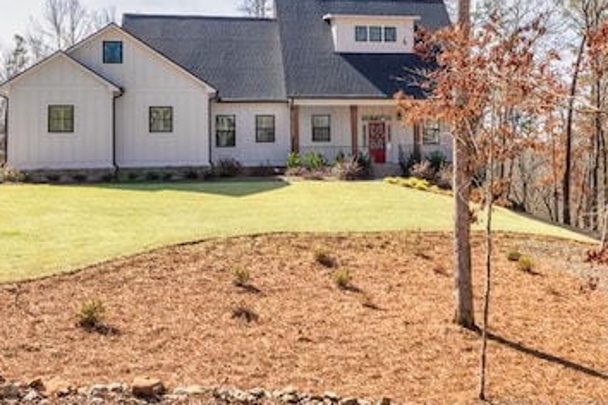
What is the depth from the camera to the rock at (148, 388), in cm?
582.0
